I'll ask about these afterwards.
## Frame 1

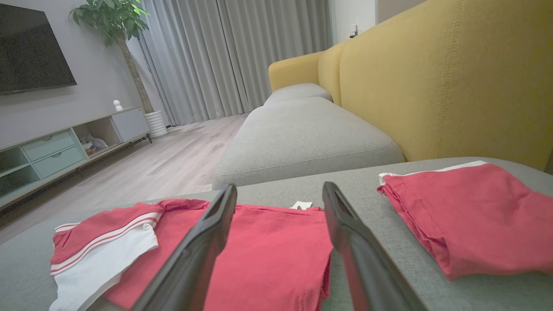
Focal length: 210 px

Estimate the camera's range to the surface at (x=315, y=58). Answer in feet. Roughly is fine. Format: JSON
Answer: {"result_ft": 8}
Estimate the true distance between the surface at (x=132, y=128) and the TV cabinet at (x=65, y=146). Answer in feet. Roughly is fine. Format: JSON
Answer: {"result_ft": 3}
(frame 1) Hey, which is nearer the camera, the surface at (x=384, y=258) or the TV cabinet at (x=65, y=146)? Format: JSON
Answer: {"result": "surface at (x=384, y=258)"}
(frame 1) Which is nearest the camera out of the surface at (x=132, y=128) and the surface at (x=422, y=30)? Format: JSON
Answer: {"result": "surface at (x=422, y=30)"}
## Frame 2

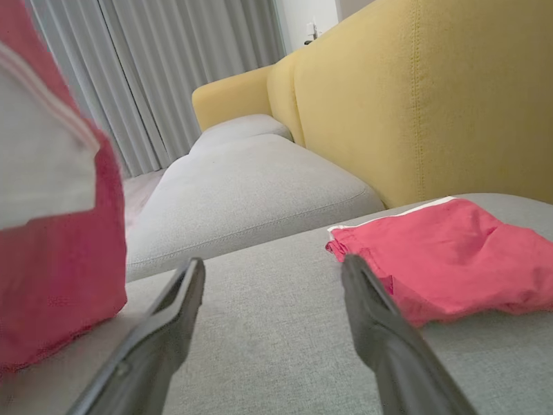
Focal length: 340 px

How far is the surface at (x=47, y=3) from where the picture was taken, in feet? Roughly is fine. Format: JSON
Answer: {"result_ft": 10}
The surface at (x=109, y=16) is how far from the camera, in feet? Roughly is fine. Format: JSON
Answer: {"result_ft": 11}
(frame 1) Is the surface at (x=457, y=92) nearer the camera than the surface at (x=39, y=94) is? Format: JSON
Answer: {"result": true}
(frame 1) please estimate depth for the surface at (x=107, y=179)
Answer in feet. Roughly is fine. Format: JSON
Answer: {"result_ft": 6}
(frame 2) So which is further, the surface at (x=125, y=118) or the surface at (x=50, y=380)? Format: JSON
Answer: {"result": "surface at (x=125, y=118)"}
